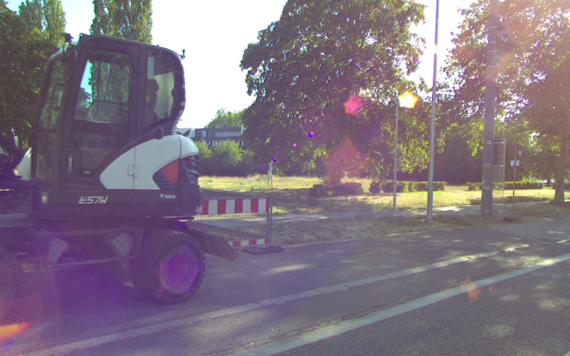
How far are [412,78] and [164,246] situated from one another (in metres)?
28.9

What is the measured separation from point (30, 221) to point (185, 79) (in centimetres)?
229

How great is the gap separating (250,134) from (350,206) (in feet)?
50.1

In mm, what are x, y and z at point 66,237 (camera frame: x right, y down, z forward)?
(-2312, 609, 4986)

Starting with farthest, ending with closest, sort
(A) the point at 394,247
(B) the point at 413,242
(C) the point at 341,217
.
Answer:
(C) the point at 341,217, (B) the point at 413,242, (A) the point at 394,247

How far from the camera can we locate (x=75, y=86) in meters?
4.75

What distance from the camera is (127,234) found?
17.8 ft

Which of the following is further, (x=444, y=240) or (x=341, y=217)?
(x=341, y=217)

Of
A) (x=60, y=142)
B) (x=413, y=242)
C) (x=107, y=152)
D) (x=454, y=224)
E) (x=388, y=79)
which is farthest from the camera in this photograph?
(x=388, y=79)

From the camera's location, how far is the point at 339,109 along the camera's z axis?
29.8 metres

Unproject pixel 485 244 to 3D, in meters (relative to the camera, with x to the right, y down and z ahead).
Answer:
(4.58, 1.47, 11.90)

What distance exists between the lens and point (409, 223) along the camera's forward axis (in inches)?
606

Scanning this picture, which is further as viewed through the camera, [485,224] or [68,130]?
[485,224]

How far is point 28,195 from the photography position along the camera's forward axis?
5.16 metres

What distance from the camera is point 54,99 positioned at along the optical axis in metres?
4.60

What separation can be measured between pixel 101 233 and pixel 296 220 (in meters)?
8.96

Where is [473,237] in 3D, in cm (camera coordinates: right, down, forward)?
(473, 145, 1312)

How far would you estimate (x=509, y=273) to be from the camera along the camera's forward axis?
29.2ft

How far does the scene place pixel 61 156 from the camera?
4.72m

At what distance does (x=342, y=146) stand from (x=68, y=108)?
2415 centimetres

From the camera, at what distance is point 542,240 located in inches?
528

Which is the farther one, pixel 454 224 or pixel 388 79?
pixel 388 79

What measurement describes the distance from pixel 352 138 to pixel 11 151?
24364mm
